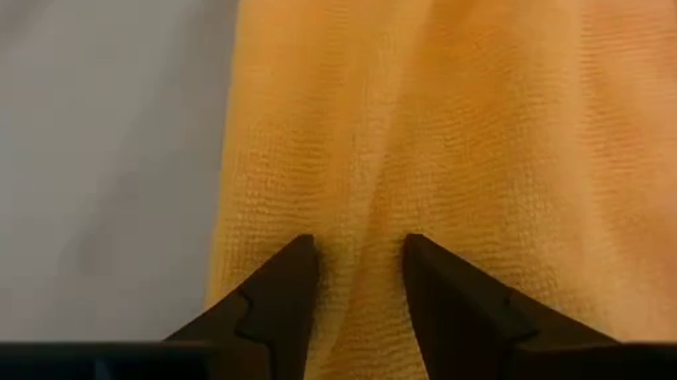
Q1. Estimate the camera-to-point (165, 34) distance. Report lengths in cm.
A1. 12cm

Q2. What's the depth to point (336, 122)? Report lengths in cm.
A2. 11cm

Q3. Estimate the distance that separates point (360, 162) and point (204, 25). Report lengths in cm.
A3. 6cm

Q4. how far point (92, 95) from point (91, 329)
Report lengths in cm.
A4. 6cm

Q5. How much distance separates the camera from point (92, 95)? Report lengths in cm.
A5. 11cm

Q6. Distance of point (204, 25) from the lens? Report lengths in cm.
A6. 12cm

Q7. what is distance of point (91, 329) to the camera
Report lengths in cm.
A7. 10cm

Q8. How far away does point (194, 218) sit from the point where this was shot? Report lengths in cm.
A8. 11cm

